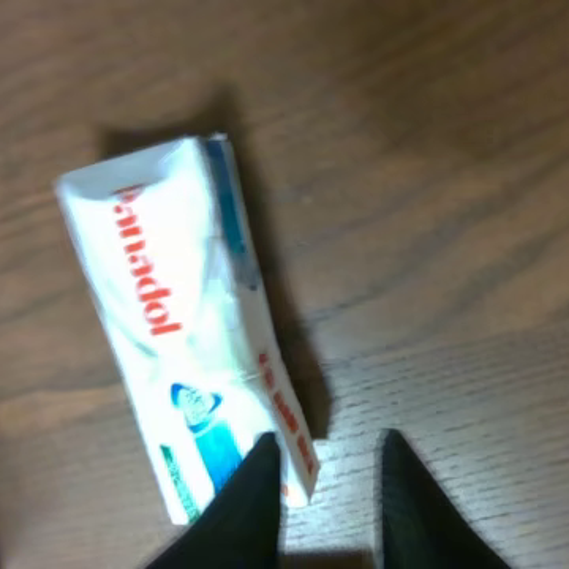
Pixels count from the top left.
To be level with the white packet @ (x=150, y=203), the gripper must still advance 0.07 meters.
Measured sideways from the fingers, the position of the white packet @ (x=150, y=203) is 0.05 meters left.
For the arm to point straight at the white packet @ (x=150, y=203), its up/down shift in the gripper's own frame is 0.03 meters up.
